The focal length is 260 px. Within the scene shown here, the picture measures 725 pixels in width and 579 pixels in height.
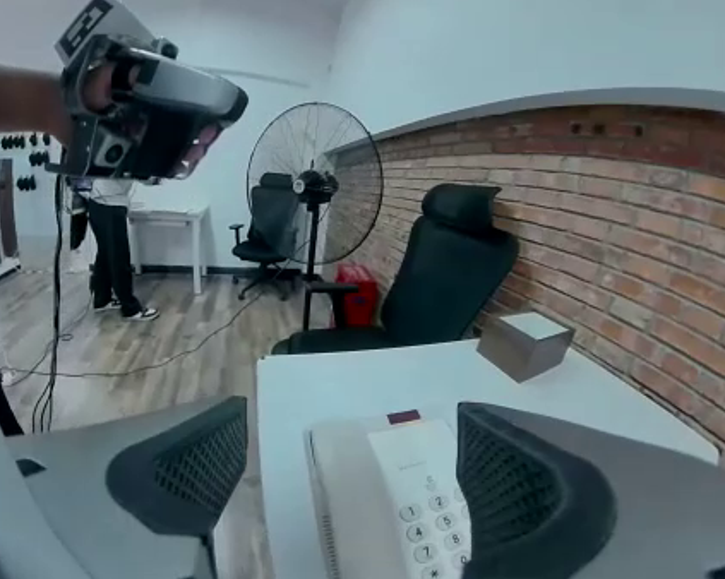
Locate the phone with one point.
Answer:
[405, 526]

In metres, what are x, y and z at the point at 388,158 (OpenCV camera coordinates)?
(0.176, -0.864, 1.608)

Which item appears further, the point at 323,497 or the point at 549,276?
the point at 549,276

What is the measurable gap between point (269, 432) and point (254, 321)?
181.9cm

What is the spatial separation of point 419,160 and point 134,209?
99.39 inches

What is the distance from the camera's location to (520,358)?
18.94 inches

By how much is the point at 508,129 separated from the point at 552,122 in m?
0.186

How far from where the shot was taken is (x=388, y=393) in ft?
1.370

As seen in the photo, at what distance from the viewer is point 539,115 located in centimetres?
70.1

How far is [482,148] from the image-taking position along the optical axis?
0.944 meters

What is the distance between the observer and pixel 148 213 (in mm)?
1905

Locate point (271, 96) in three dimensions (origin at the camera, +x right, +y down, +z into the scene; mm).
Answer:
(-918, -1992, 2218)

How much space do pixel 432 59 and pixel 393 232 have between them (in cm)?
95.4

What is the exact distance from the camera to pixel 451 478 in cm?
22.7

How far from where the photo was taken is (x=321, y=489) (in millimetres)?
184

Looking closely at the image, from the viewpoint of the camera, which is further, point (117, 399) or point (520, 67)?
point (117, 399)

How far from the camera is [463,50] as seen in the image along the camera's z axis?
2.588 ft

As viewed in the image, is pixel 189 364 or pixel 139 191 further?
pixel 139 191
